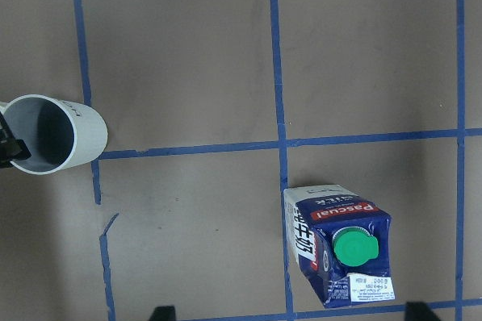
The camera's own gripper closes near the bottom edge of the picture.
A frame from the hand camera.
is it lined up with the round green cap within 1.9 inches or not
nope
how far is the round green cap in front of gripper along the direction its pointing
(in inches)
5.9
